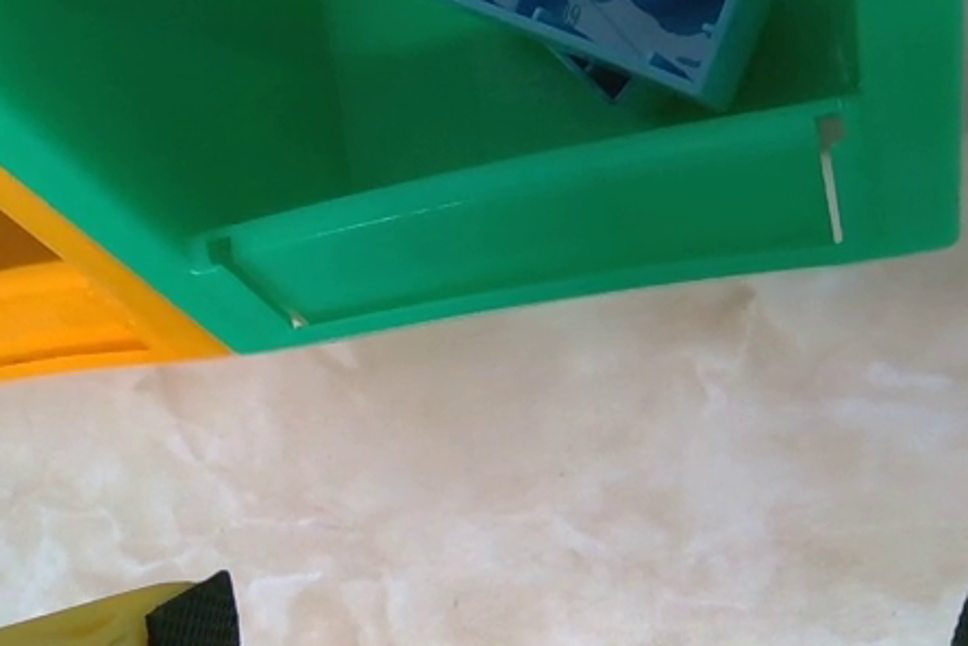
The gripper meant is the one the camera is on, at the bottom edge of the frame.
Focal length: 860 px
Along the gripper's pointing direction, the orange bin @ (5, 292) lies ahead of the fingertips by 0.071 m.
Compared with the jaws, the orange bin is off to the left.
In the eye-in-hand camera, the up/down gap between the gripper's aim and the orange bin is 0.007 m up.
